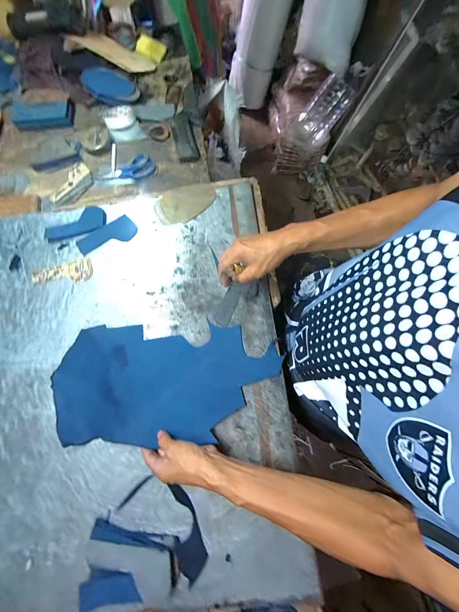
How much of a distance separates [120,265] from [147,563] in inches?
20.56

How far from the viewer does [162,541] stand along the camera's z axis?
38.6cm

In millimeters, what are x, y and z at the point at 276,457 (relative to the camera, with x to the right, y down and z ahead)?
(81, 262, 419)

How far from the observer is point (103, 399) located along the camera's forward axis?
1.437 feet

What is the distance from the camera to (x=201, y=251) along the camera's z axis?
533 millimetres

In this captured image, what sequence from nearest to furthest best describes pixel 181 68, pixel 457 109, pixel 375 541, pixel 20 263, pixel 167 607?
1. pixel 375 541
2. pixel 167 607
3. pixel 20 263
4. pixel 181 68
5. pixel 457 109

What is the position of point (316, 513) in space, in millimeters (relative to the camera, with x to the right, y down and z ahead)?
(105, 252, 295)

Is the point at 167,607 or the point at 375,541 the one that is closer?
the point at 375,541

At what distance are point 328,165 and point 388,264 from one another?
162.8 cm

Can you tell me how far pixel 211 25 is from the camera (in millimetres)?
798

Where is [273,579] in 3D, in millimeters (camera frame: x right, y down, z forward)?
(67, 417, 370)

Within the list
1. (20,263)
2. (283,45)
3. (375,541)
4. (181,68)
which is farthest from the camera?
(283,45)

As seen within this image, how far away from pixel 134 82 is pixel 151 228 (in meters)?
0.554

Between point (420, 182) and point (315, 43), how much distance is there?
1.039m

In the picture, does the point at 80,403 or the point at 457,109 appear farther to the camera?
the point at 457,109

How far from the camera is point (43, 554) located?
38.7 cm

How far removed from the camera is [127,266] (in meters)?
0.535

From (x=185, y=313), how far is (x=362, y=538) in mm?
412

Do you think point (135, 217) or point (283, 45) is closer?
point (135, 217)

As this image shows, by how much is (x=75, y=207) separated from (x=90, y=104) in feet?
1.357

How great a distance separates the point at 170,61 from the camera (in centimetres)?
78.2

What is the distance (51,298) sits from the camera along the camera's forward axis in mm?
516

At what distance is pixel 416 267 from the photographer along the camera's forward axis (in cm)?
23.3
